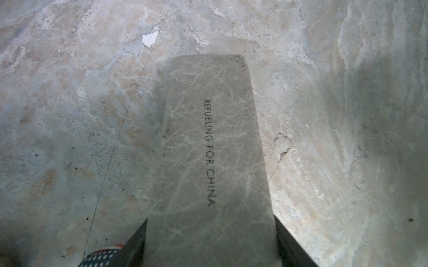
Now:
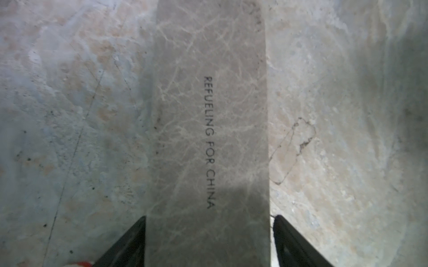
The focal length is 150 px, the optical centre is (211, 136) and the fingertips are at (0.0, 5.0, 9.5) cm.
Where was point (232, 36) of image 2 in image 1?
[224, 75]
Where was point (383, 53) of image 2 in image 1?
[343, 82]
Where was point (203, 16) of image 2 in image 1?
[203, 65]
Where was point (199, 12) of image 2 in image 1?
[200, 63]
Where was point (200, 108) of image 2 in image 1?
[201, 121]
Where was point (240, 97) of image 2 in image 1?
[233, 112]
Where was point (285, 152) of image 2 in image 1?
[269, 159]
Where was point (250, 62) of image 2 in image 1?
[239, 89]
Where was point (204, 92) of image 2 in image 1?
[204, 110]
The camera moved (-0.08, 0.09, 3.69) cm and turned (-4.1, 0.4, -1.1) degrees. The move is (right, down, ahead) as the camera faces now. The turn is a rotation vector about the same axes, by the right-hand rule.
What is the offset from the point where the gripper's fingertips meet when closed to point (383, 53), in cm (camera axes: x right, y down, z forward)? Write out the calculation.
Same point in image 1: (343, 82)
Lens distortion: small
Without the rotation = (343, 82) rotated by (4.1, -0.4, 1.1) degrees = (346, 73)
Parallax in x = 346 - 383 = -37 px
Pixels from centre = 346 - 211 = 135 px
Depth = (focal length · move right - pixels from centre · move ahead) / parallax = (150 · (-0.08) - 135 · 3.69) / (-37) = (-12 - 498.15) / (-37) = -510.15 / (-37) = 13.8 cm
Right of the camera ≈ 15.9 cm
Down from the camera ≈ -7.1 cm
Offset = (right, down, depth) - fingertips = (15.9, -7.1, 13.8) - (0.0, 5.0, 9.5) = (15.9, -12.1, 4.3) cm
Would closing now pinch that exact spot? no
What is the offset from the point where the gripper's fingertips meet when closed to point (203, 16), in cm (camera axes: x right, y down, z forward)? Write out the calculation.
Same point in image 1: (203, 65)
Lens distortion: small
Without the rotation = (203, 65) rotated by (4.1, -0.4, 1.1) degrees = (203, 51)
Parallax in y = 51 - 16 = 35 px
Pixels from centre = 51 - 136 = -85 px
Depth = (focal length · move down - pixels from centre · move ahead) / parallax = (150 · 0.09 - (-85) · 3.69) / 35 = (13.5 - (-313.65)) / 35 = 327.15 / 35 = 9.3 cm
Right of the camera ≈ -0.5 cm
Down from the camera ≈ -6.9 cm
Offset = (right, down, depth) - fingertips = (-0.5, -6.9, 9.3) - (0.0, 5.0, 9.5) = (-0.5, -11.9, -0.2) cm
Would closing now pinch that exact spot? no
